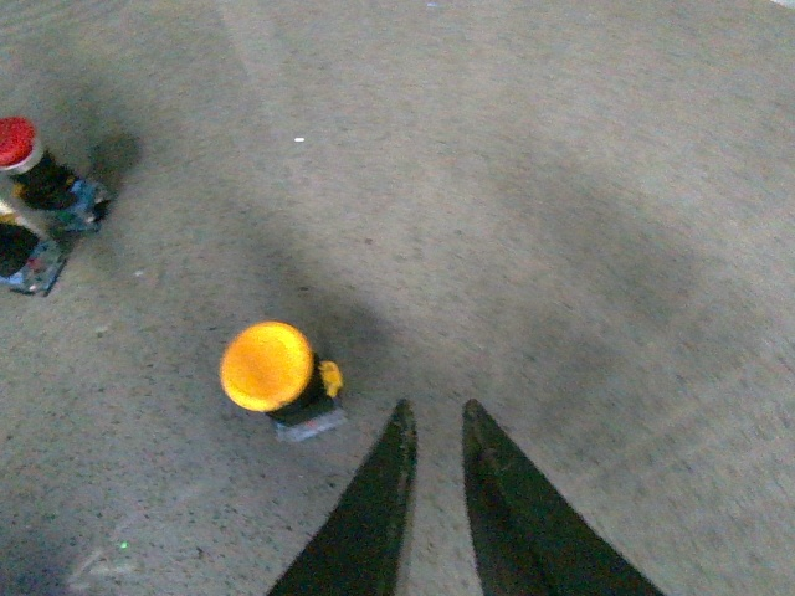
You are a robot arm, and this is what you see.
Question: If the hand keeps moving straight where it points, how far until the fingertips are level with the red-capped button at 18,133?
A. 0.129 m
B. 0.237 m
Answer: B

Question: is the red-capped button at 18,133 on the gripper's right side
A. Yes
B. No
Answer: B

